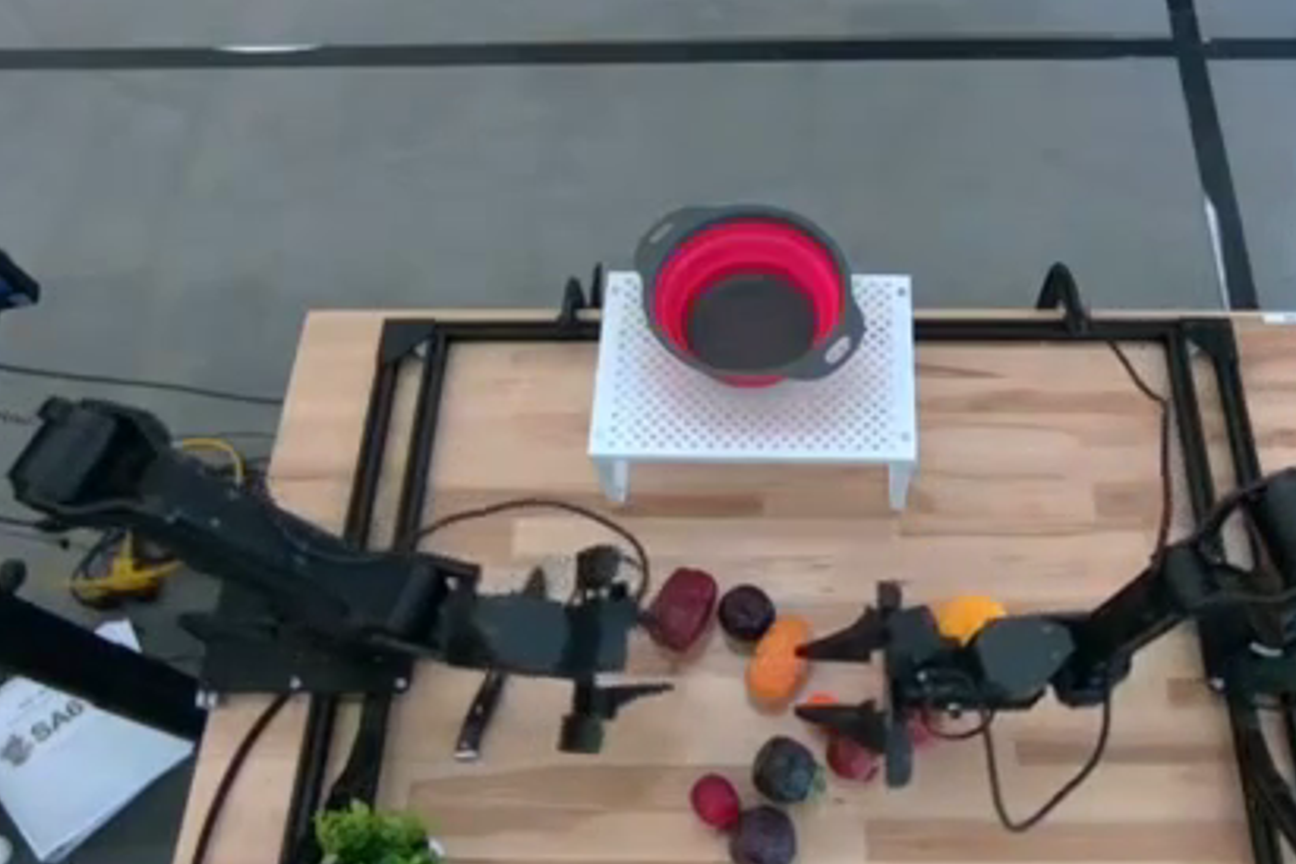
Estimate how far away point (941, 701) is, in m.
0.862
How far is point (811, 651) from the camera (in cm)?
91.1
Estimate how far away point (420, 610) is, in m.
0.790
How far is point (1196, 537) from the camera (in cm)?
72.2
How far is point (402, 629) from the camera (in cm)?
77.9
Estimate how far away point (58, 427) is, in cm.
69.9
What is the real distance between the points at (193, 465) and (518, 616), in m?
0.248
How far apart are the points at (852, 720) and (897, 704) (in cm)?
4.4
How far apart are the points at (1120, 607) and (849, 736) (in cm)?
25.5
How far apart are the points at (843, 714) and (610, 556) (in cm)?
24.6
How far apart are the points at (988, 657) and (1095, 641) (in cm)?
10.0
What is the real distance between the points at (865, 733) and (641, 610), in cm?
23.0
